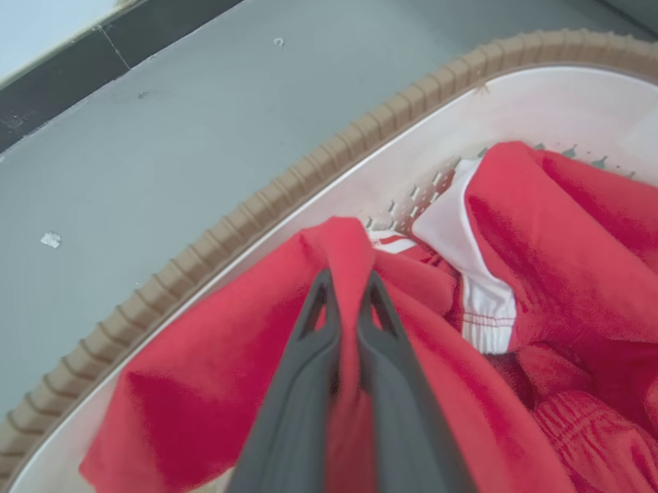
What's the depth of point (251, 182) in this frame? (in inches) Maybe 11.6 in.
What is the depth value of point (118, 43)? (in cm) 32.6 cm or so.
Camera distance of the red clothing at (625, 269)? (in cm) Roughly 12.8 cm from the viewpoint.
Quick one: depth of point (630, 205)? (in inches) Roughly 5.6 in.
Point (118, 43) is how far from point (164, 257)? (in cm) It's about 19.7 cm.
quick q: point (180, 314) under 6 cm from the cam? No
